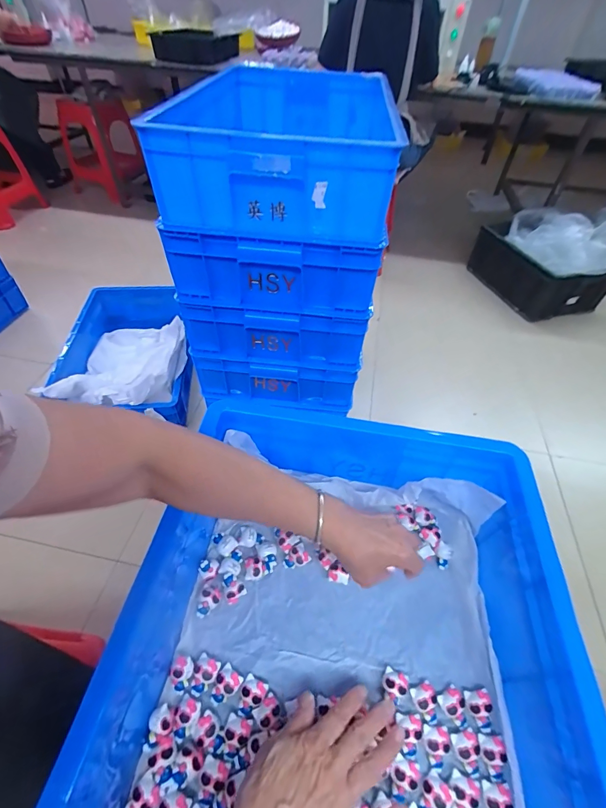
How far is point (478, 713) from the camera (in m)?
0.365
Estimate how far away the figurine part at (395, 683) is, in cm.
38.2
